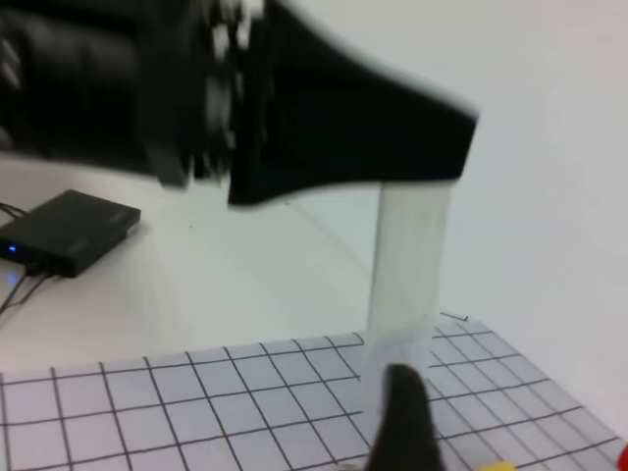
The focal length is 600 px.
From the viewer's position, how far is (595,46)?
1.974ft

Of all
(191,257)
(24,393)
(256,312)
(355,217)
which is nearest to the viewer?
(24,393)

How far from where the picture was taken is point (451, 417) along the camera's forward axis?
1.888ft

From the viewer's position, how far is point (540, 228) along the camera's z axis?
0.678 m

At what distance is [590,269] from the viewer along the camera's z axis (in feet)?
2.072

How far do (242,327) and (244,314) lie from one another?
0.092ft

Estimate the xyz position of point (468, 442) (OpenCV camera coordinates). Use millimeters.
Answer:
(151, 173, 549)

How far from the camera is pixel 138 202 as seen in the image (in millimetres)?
952

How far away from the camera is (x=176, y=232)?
0.892m

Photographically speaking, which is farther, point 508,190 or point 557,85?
point 508,190

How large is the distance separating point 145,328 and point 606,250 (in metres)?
0.495

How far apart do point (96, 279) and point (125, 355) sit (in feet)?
0.505

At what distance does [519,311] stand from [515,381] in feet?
0.294

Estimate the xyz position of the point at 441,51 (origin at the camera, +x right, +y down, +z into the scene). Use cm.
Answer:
(17.8, -26.1, 77.8)

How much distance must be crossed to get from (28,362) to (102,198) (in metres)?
0.411

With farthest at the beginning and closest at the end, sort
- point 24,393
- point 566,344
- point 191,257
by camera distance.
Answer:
1. point 191,257
2. point 566,344
3. point 24,393

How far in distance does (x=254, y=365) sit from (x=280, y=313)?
191mm

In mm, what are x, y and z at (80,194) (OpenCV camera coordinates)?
(-326, -86, 882)

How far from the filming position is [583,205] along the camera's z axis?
0.632 metres

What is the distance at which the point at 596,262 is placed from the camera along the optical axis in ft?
2.053

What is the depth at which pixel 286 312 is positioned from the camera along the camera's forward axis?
0.760 meters

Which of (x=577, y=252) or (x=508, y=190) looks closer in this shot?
(x=577, y=252)

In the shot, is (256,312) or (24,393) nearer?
(24,393)
